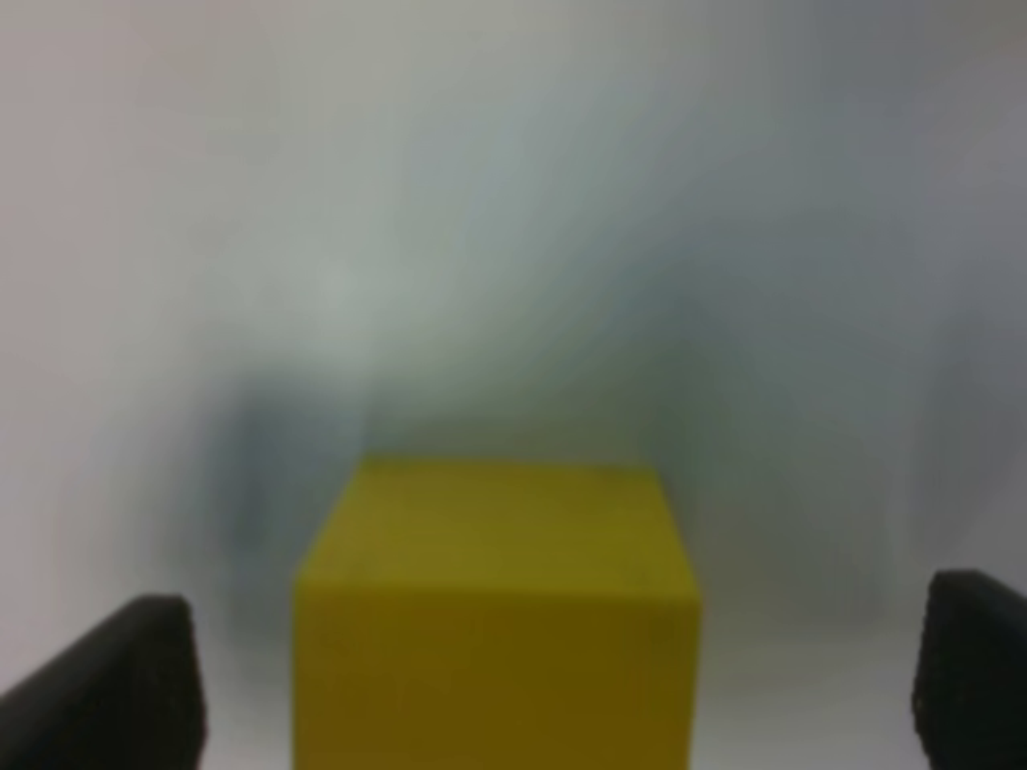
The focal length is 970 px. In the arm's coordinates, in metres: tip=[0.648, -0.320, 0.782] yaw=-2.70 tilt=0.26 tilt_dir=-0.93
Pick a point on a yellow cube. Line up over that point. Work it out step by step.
Yellow cube: pixel (499, 610)
Spot straight below the gripper: (537, 629)
Error right in the picture ~ -0.004 m
Error up in the picture ~ 0.014 m
Picture right, in the arm's axes = (cos(yaw), sin(yaw)) = (cos(-2.70), sin(-2.70)) = (-0.904, -0.427)
Picture up, in the arm's axes = (-sin(yaw), cos(yaw)) = (0.427, -0.904)
Move = error right * picture right + error up * picture up = -0.004 * (-0.904, -0.427) + 0.014 * (0.427, -0.904) = (0.010, -0.011) m
Target = tip + move = (0.648, -0.320) + (0.010, -0.011) = (0.658, -0.331) m
Length of the move = sqrt(0.010**2 + (-0.011)**2) = 0.015 m
Lined up to begin with (within 0.02 m)? 0.015 < 0.02, so yes
